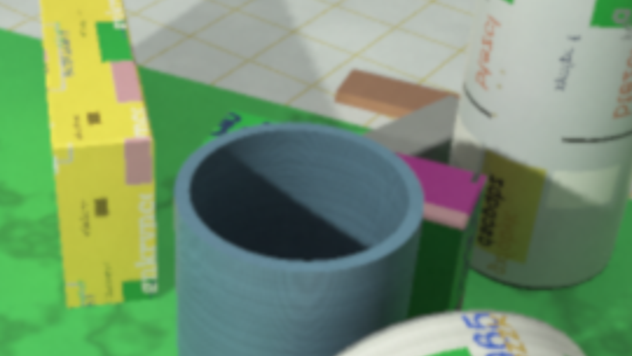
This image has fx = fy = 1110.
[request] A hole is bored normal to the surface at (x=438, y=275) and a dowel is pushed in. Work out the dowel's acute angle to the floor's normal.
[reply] roughly 90°
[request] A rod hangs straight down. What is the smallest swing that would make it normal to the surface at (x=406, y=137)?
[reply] roughly 0°
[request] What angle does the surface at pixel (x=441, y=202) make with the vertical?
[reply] roughly 90°
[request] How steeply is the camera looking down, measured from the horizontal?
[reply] roughly 36°
